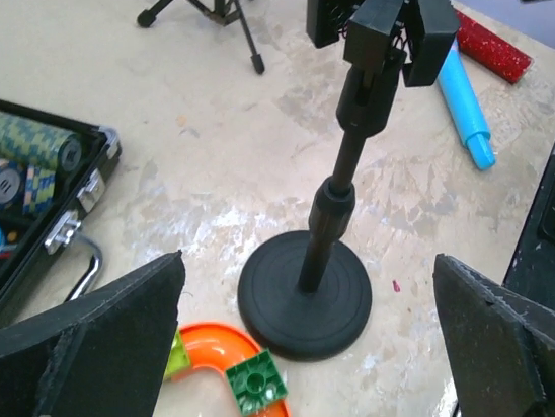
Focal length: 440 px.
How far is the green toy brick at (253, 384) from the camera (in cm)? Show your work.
Actual size ≈ 3.2 cm
Opposite edges: (234, 394), (279, 373)
Size in the image = √((279 − 234)² + (394 − 373)²) = 50 px
Depth = focal length × actual size ÷ size in the image = 440 × 3.2 ÷ 50 = 28.2 cm
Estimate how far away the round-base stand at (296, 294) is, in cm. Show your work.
Actual size ≈ 10.7 cm
Opposite edges: (241, 277), (368, 318)
Size in the image = √((368 − 241)² + (318 − 277)²) = 133 px
Depth = focal length × actual size ÷ size in the image = 440 × 10.7 ÷ 133 = 35.4 cm
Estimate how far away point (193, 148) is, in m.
0.43
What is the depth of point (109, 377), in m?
0.10
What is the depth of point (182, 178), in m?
0.41
